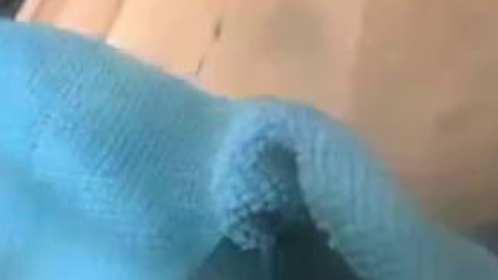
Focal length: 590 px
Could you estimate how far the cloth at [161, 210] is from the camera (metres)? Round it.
around 0.10 metres
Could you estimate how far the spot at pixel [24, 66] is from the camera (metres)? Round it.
around 0.10 metres
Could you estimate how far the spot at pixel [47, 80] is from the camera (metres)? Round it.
around 0.10 metres
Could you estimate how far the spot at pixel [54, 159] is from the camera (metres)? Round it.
around 0.10 metres
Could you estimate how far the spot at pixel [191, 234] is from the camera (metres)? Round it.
around 0.10 metres
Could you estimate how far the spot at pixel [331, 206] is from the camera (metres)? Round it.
around 0.09 metres
